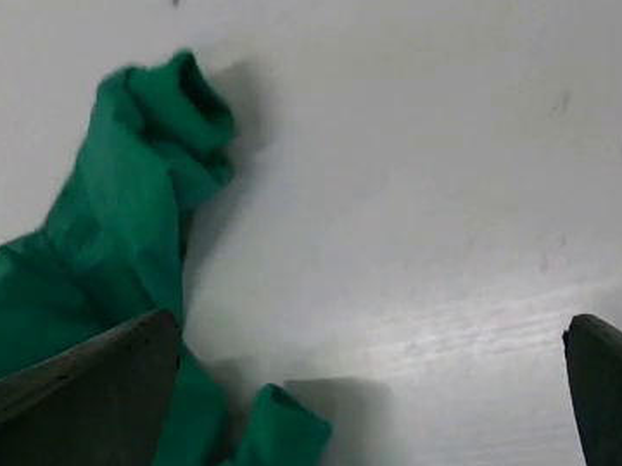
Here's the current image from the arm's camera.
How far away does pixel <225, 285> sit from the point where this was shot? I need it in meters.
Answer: 0.419 m
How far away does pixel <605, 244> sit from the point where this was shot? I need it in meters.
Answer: 0.290 m
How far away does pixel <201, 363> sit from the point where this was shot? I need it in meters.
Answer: 0.424 m
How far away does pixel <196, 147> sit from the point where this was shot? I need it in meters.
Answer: 0.400 m
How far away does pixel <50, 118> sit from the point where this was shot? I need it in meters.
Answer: 0.538 m
